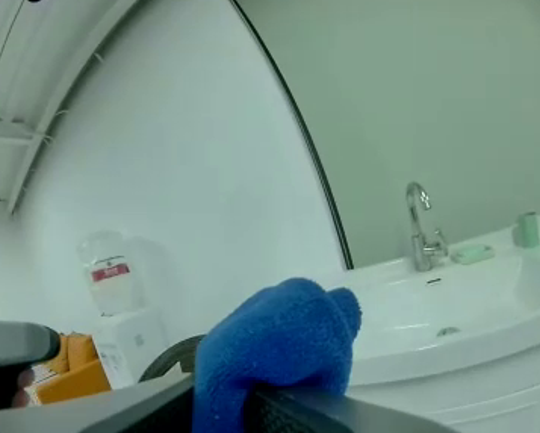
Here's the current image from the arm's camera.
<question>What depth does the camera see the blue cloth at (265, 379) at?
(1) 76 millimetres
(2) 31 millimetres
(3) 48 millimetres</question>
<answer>1</answer>
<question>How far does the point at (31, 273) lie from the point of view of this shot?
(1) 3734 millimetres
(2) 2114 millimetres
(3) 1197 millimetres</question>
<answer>2</answer>
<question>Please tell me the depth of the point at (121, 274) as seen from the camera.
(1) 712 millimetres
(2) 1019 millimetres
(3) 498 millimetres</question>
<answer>2</answer>
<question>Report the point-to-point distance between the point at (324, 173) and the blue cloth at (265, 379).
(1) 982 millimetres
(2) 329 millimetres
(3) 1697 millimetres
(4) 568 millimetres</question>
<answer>1</answer>
